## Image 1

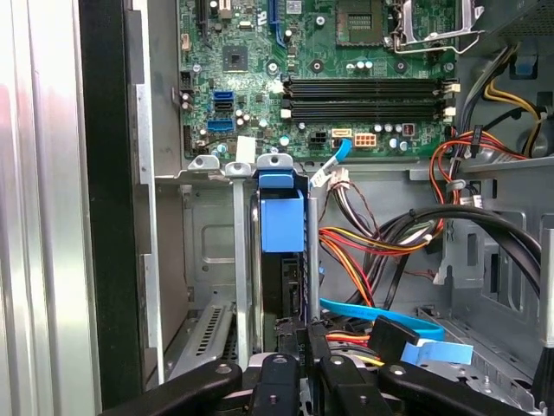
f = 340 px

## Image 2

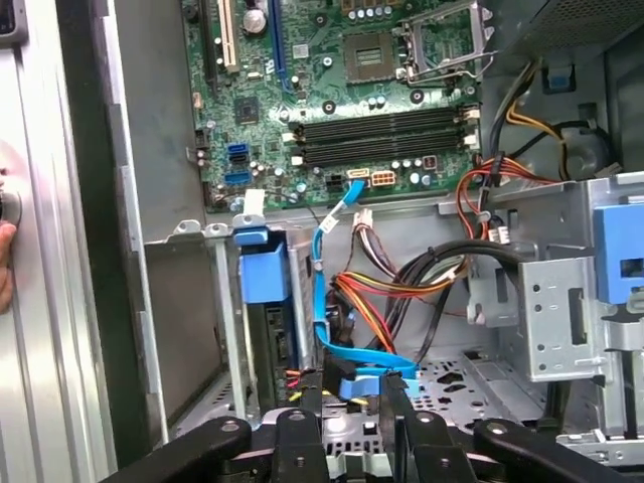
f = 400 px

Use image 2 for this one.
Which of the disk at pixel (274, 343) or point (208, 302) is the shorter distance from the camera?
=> The disk at pixel (274, 343).
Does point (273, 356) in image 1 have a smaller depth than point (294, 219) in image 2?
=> Yes.
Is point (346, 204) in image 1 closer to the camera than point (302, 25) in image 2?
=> Yes.
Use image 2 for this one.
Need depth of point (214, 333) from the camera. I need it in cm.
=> Roughly 35.6 centimetres.
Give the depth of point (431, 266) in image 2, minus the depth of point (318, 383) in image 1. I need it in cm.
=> 19.5 centimetres.
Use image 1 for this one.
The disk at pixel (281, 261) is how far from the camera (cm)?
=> Roughly 17.3 centimetres.
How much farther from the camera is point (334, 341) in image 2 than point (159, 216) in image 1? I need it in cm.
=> 9.2 centimetres.
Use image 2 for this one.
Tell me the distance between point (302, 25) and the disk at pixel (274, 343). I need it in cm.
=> Roughly 27.5 centimetres.
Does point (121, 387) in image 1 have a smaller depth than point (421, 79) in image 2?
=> Yes.
